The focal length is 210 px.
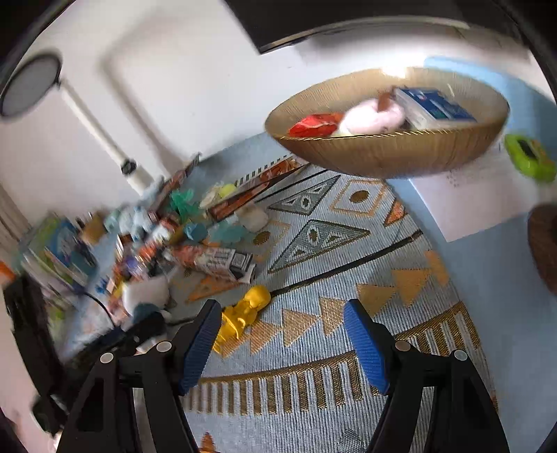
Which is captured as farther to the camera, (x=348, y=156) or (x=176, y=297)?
(x=176, y=297)

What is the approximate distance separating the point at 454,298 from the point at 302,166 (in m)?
0.20

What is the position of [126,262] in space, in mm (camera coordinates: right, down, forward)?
(-235, 25, 267)

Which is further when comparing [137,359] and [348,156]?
[348,156]

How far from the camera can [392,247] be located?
0.452ft

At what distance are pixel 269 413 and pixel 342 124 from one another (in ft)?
0.69

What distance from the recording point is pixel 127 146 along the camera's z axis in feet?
1.19

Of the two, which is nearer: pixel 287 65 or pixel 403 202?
pixel 403 202

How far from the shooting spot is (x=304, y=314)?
0.457 feet

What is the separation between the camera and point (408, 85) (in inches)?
8.19

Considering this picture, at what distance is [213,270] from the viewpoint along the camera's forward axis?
0.19 m

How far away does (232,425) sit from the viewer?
0.346 feet

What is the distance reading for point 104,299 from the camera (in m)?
0.33

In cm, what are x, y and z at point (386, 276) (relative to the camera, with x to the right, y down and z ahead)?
(6.9, 2.0, 12.7)

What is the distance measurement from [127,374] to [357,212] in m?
0.19

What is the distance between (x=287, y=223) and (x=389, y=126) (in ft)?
0.41

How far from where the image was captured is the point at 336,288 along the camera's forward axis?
0.462 ft
